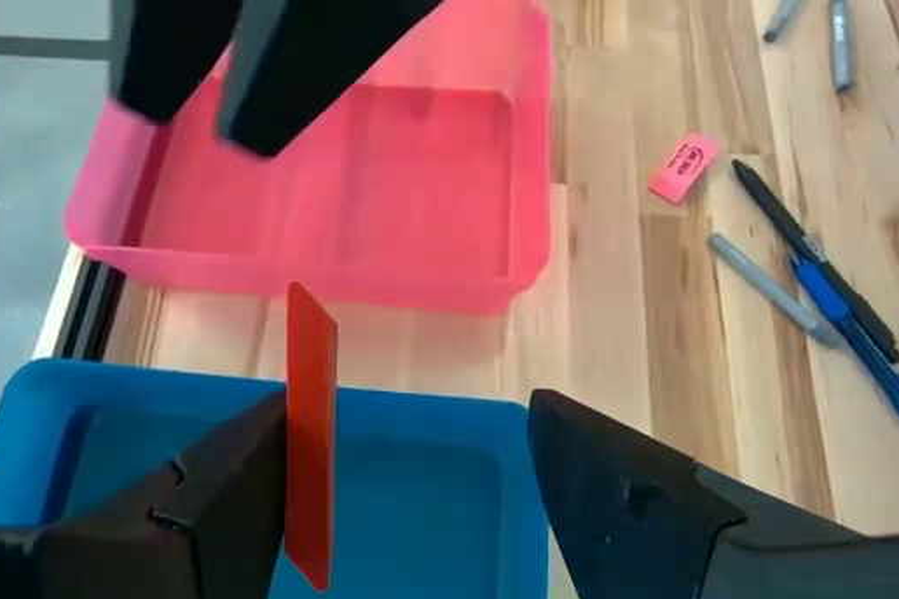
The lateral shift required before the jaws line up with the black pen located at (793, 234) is 24 cm to the right.
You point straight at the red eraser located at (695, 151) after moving 20 cm to the right and 3 cm up.
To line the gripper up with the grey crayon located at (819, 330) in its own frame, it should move 24 cm to the right and 6 cm down.
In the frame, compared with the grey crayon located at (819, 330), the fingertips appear lower.
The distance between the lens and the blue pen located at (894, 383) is 30 cm.
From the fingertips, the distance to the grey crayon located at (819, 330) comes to 32 cm.
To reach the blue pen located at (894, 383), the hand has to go right.
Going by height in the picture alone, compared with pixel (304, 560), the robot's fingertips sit higher.
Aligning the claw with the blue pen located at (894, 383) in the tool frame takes 27 cm to the right and 8 cm down.
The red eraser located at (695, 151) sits 36 cm from the camera.
